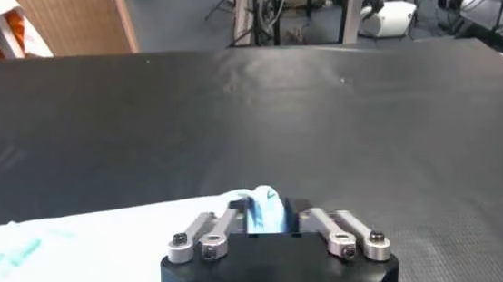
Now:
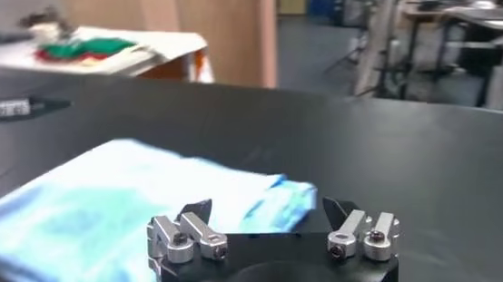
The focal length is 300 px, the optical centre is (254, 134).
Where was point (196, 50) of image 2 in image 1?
[7, 12]
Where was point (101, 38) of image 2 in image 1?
out of view
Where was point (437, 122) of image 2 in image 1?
[247, 71]
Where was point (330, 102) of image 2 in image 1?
[135, 64]
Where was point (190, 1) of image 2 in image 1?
out of view
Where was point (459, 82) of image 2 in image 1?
[328, 13]
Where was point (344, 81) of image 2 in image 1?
[226, 25]
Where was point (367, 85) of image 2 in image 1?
[243, 28]
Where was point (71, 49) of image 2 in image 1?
out of view
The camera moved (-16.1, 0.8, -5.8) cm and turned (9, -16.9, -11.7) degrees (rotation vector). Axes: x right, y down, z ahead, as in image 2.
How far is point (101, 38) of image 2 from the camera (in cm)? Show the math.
In image 1: out of view, so can't triangulate
Depth by eye ≈ 99.3 cm
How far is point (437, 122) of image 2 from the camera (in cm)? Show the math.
In image 1: (247, 71)
Lens distortion: small
Corrected for the turn = (247, 71) rotated by (-9, 16.9, 11.7) degrees = (345, 127)
Parallax in x = 345 − 437 = -92 px
Pixels from centre = 345 − 254 = 91 px
Depth = (focal length × move right − pixels from centre × move ahead) / parallax = (300 × (-16.1) − 91 × (-5.8)) / (-92) = (-4830 − (-527.8)) / (-92) = -4302.2 / (-92) = 46.8 cm
